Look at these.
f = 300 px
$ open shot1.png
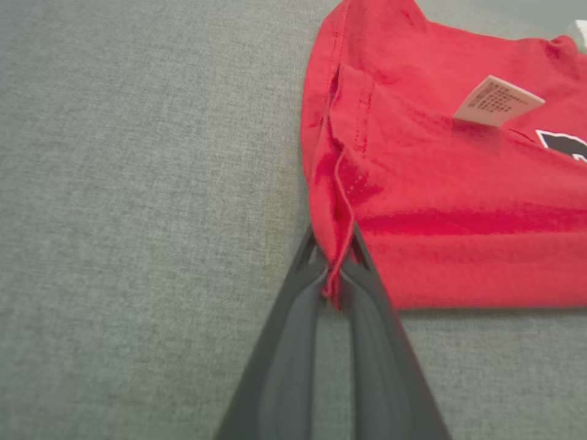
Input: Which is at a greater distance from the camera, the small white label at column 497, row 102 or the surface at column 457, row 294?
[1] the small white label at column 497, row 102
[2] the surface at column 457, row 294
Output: [1]
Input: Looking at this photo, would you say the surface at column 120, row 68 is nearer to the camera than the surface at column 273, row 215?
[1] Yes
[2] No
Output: [2]
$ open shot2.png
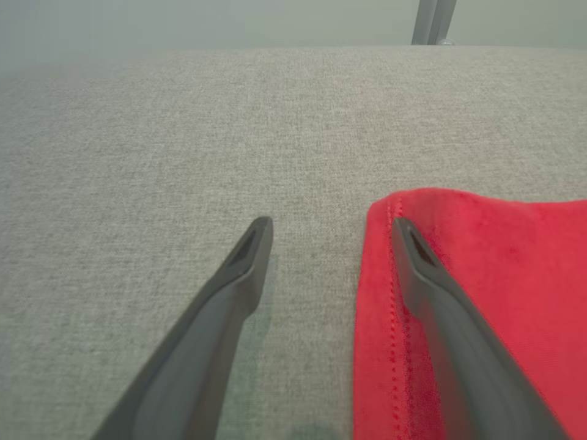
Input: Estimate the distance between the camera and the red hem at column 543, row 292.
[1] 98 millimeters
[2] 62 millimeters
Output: [1]
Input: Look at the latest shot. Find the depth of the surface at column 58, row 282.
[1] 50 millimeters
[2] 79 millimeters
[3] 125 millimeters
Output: [3]
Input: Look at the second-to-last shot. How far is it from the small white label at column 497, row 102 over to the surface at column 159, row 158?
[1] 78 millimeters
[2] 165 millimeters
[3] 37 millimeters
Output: [2]
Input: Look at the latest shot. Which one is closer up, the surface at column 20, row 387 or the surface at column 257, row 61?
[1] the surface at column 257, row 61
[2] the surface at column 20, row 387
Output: [2]
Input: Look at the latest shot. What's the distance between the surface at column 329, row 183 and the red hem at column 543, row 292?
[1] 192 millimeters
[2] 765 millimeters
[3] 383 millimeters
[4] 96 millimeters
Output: [4]
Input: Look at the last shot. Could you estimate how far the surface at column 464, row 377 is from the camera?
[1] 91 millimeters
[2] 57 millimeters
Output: [2]
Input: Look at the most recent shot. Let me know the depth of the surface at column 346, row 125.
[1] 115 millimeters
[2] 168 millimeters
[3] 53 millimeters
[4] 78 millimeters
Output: [2]
